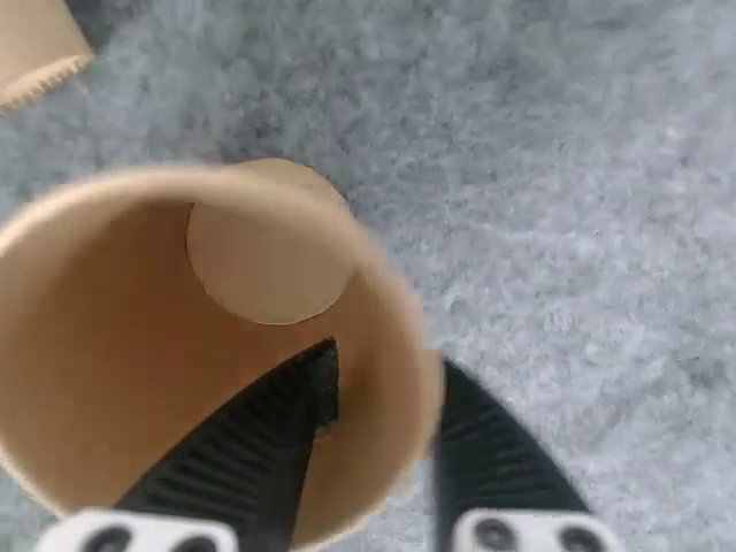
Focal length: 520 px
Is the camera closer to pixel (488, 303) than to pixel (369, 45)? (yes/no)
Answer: No
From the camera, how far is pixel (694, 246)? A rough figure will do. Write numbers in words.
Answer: One hundred sixty-seven millimetres
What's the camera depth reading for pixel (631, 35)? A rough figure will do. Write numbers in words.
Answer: One hundred forty-four millimetres
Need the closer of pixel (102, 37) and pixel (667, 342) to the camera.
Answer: Pixel (102, 37)
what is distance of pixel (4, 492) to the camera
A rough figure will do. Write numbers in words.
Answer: Two hundred one millimetres
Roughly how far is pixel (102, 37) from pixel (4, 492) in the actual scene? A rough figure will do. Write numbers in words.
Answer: One hundred seventy-seven millimetres
